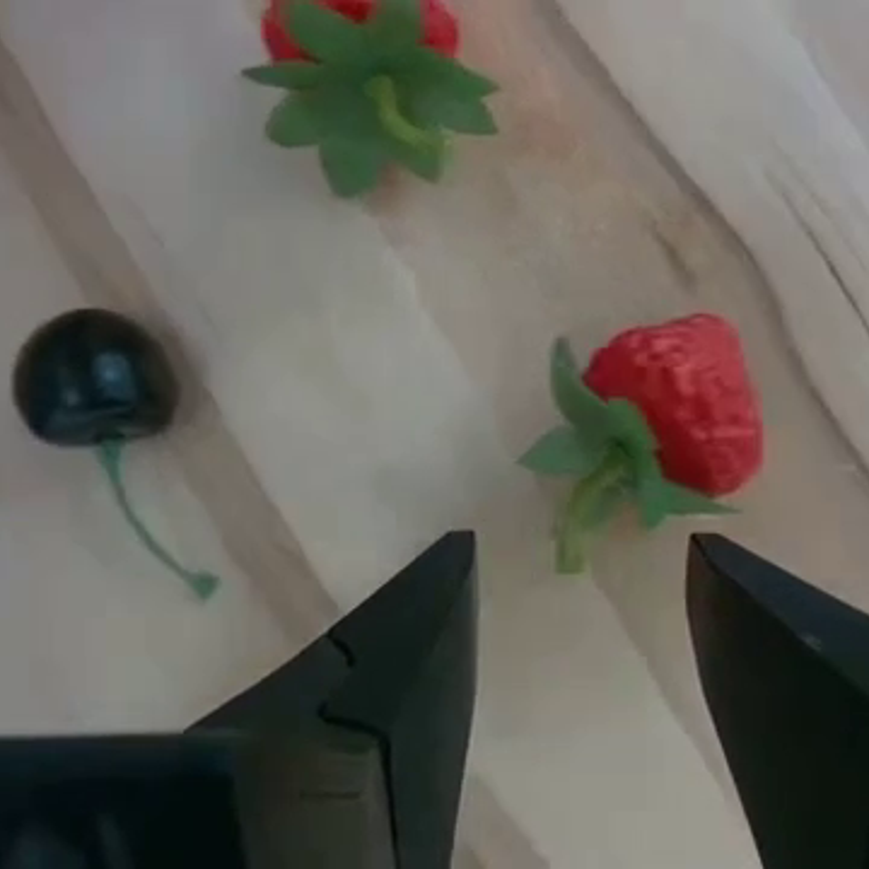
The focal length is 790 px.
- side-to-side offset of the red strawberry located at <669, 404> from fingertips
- right by 1.1 cm
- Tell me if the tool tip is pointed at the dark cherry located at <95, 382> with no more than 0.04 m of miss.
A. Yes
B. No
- B.
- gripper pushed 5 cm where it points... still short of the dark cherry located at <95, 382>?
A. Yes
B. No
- B.
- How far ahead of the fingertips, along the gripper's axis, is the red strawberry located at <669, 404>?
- 1.9 cm
